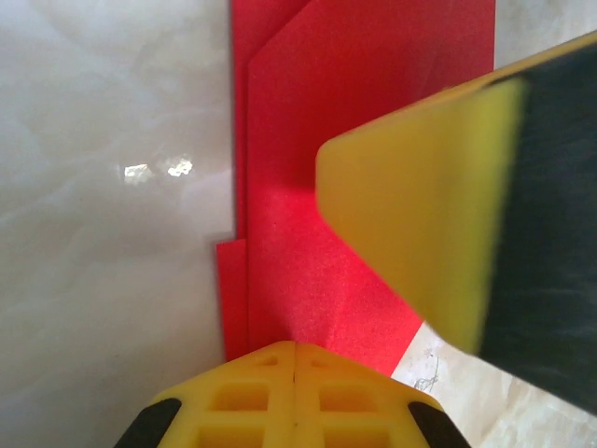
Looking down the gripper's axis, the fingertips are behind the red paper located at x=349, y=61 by 3.0 centimeters.
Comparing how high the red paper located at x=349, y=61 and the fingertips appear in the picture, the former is higher.
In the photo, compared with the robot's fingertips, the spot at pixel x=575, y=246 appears higher.
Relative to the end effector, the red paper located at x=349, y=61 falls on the right.
